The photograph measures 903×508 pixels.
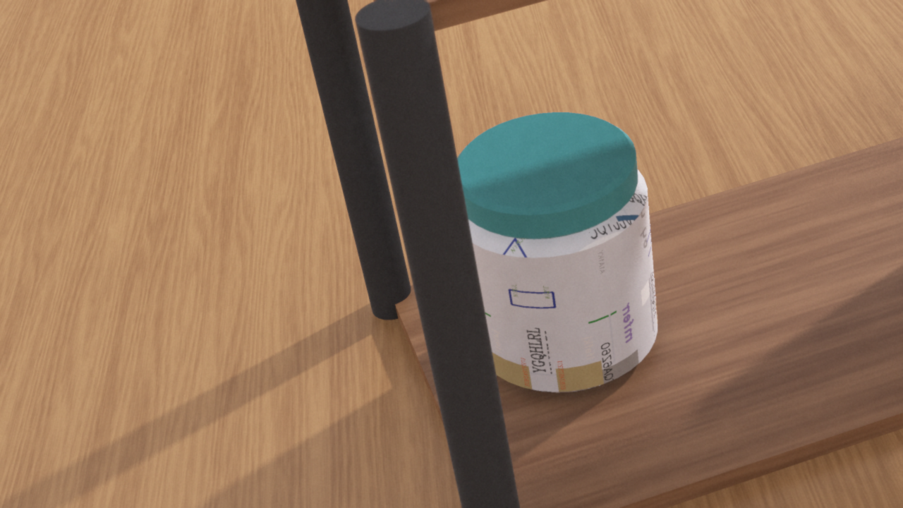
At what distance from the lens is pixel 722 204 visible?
63.7cm

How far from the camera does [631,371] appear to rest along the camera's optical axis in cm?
55.0

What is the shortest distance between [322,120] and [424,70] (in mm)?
438

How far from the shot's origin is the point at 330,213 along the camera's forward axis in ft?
2.300

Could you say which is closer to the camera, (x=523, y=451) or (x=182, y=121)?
(x=523, y=451)

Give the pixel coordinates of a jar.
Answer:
[561, 250]

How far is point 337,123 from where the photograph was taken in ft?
1.818

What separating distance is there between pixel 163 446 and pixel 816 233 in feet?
1.039

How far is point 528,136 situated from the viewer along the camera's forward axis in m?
0.531

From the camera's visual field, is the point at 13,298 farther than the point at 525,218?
Yes

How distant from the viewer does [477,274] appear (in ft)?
1.328

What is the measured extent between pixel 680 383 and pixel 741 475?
0.053 metres

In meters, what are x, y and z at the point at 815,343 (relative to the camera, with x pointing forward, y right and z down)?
(0.546, 0.154, 0.038)

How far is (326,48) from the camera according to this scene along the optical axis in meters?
0.532

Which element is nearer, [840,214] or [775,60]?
[840,214]

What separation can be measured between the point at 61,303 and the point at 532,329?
282 mm

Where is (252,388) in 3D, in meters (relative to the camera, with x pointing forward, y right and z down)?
(0.593, -0.092, 0.062)

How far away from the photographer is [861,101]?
2.323 ft
